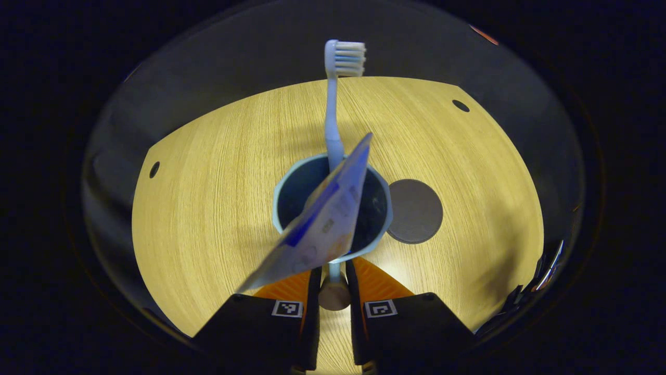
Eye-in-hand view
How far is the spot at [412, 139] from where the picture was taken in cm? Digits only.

24.2

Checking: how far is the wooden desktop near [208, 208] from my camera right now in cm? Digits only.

20.5

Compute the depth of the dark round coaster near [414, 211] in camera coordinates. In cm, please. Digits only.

19.7

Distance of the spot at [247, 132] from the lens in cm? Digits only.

25.2

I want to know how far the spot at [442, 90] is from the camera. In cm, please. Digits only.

30.1

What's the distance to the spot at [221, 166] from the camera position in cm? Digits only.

23.1

